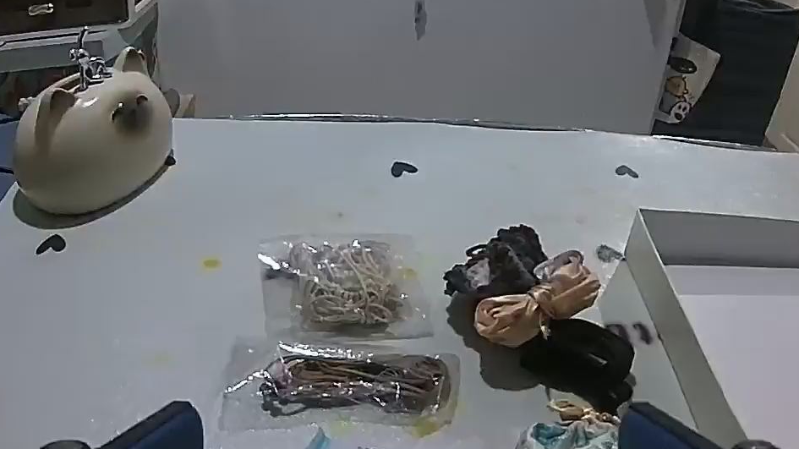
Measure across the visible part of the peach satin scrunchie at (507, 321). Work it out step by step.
Actual span ≈ 9.0 cm
Opposite edges: (480, 333), (596, 276)
Apparent span = √((596 − 480)² + (333 − 276)²) = 129 px
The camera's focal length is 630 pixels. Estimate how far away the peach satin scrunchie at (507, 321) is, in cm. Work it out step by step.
Distance = focal length × actual span ÷ apparent span = 630 × 9.0 ÷ 129 = 44.0 cm
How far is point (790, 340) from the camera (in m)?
0.48
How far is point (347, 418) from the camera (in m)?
0.40
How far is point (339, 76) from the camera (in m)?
1.32
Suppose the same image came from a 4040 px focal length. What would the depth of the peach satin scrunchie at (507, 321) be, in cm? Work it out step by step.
Distance = focal length × actual span ÷ apparent span = 4040 × 9.0 ÷ 129 = 281.9 cm
